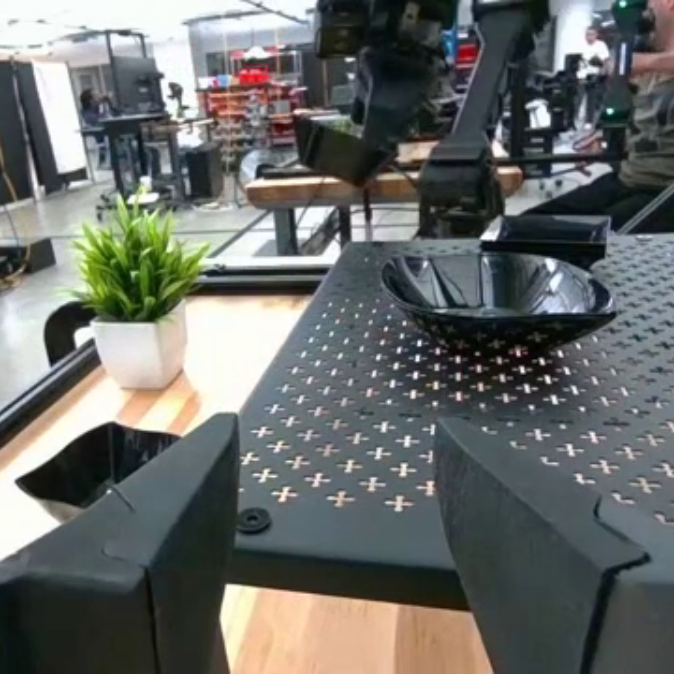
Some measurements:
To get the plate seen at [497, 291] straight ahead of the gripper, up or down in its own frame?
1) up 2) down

2) down

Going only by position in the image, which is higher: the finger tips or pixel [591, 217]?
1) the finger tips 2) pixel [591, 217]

2) pixel [591, 217]

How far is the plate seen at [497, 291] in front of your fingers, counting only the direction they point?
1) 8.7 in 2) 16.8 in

1) 8.7 in

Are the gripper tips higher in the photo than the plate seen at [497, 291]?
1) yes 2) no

2) no

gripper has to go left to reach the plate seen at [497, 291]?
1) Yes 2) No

2) No

